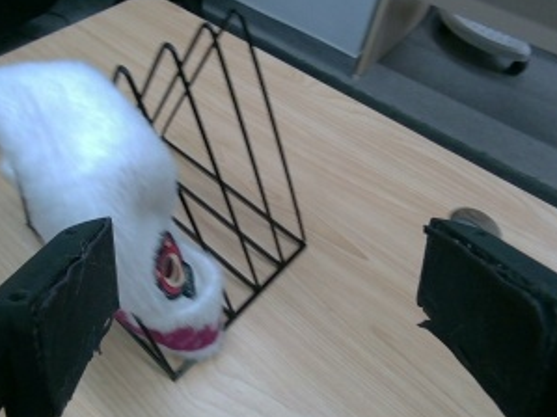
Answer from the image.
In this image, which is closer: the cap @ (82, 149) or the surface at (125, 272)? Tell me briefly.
The cap @ (82, 149) is in front.
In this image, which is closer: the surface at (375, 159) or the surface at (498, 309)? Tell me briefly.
The surface at (498, 309) is in front.
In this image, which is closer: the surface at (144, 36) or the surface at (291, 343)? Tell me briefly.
The surface at (291, 343) is in front.
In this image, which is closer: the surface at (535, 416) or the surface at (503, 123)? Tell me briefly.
The surface at (535, 416) is in front.
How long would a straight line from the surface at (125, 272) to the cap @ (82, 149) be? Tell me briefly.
Best guess: 6.4 centimetres.
